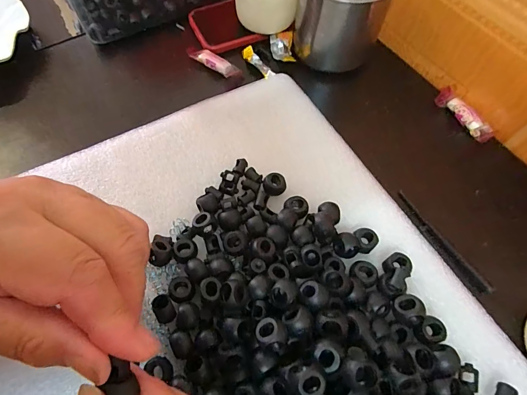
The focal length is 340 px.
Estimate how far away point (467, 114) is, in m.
0.297
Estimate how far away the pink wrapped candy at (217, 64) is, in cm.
34.6
